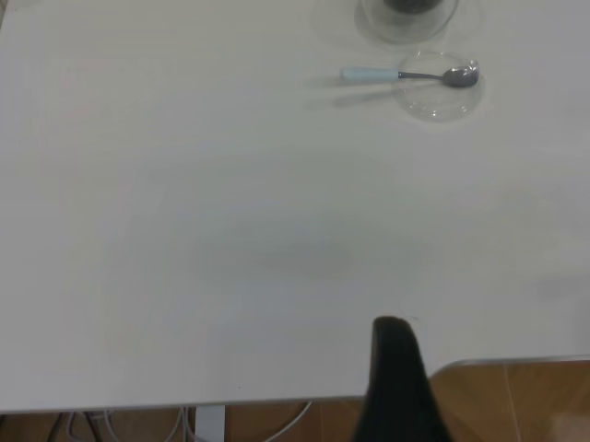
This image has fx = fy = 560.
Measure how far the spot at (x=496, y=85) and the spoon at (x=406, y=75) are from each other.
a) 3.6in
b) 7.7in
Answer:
a) 3.6in
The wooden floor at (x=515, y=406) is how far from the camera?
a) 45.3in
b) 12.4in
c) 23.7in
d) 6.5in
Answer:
a) 45.3in
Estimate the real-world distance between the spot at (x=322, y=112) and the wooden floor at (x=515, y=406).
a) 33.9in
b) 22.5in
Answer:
a) 33.9in
